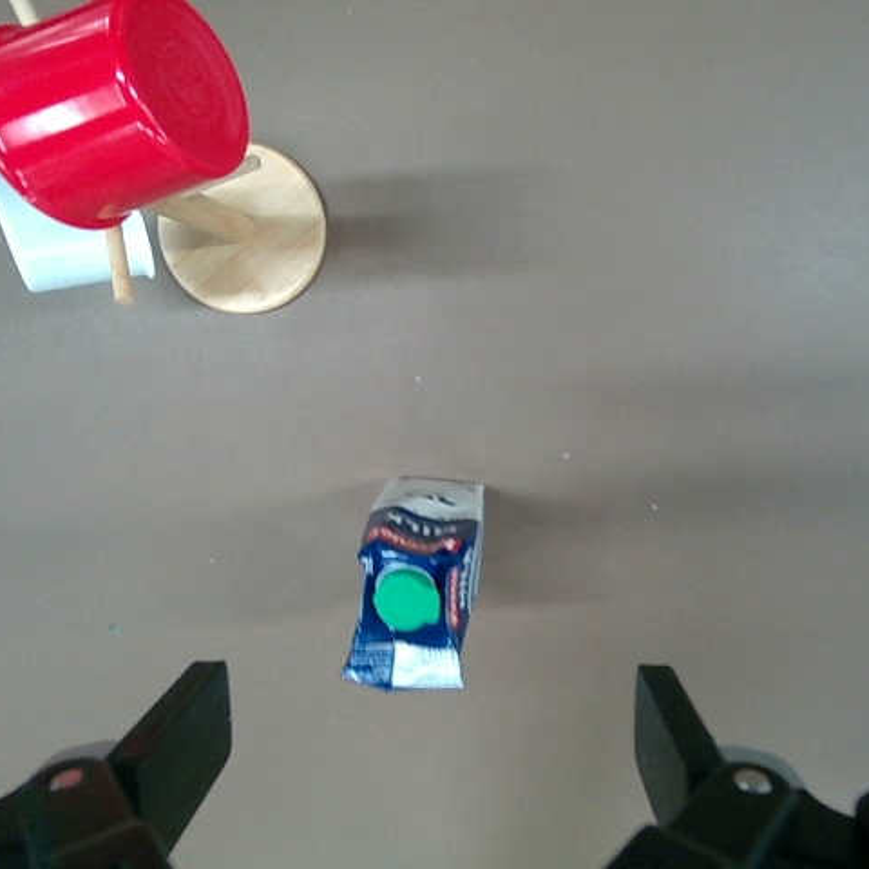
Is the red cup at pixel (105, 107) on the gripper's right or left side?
left
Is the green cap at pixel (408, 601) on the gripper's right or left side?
left
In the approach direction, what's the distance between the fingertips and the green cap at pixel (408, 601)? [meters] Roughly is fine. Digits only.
0.20
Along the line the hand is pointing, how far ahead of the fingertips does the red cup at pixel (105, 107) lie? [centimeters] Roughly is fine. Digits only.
9
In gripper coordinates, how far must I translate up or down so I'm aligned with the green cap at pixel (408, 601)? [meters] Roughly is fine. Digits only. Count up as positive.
-0.04
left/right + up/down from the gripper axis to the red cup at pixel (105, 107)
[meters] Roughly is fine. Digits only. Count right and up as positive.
[-0.12, 0.17]
